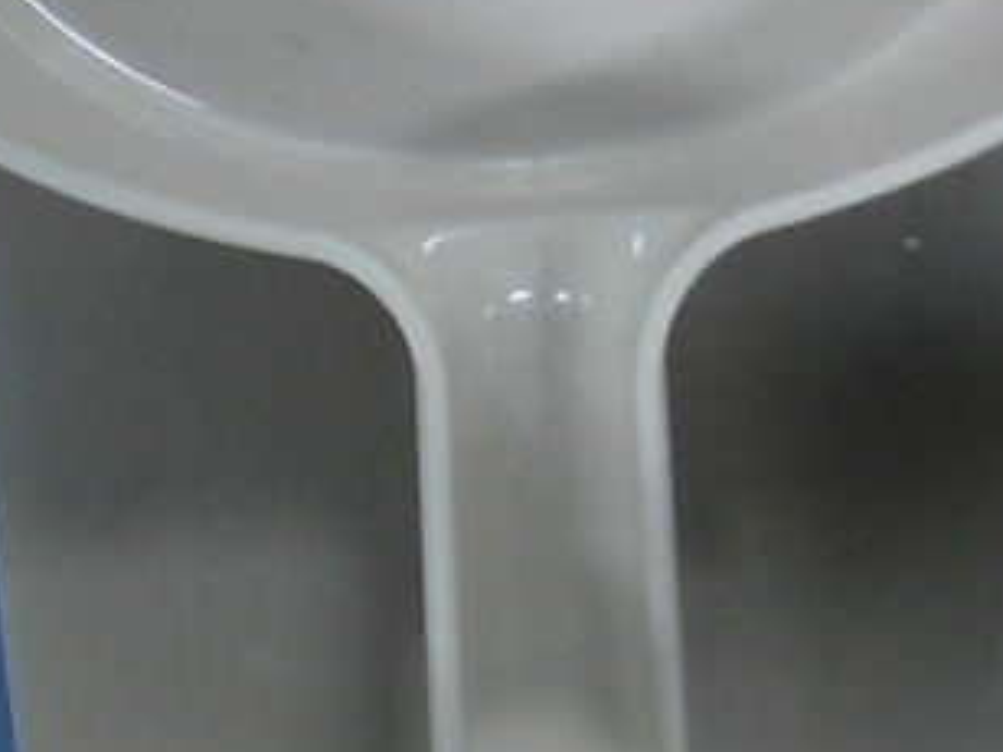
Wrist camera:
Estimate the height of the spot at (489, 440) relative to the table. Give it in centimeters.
Approximately 6.5 centimeters.
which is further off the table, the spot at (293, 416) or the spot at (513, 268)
The spot at (513, 268).
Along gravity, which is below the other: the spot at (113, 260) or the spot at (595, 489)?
The spot at (113, 260).
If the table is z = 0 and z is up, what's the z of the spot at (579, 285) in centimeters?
Approximately 6.2 centimeters.
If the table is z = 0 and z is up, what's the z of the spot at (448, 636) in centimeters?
Approximately 7.4 centimeters.
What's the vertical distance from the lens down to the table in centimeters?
Approximately 25.1 centimeters.
